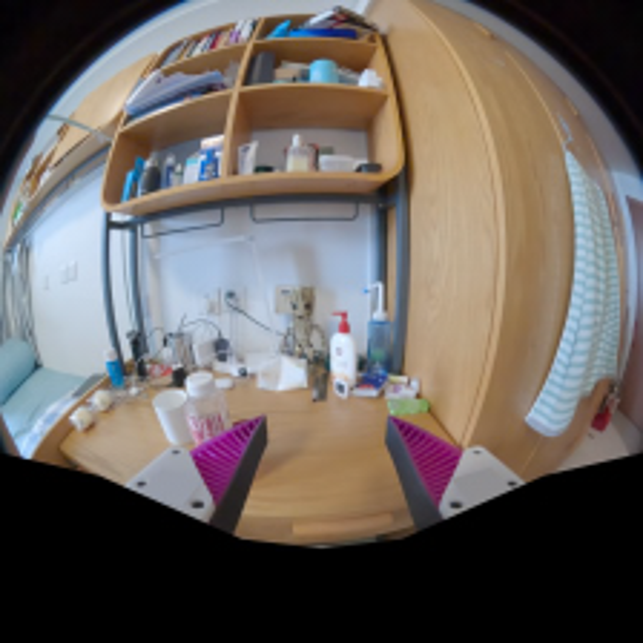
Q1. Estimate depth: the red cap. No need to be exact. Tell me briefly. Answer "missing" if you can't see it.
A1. Roughly 0.60 m from the viewpoint.

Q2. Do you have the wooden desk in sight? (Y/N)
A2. Y

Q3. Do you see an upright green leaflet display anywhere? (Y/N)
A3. N

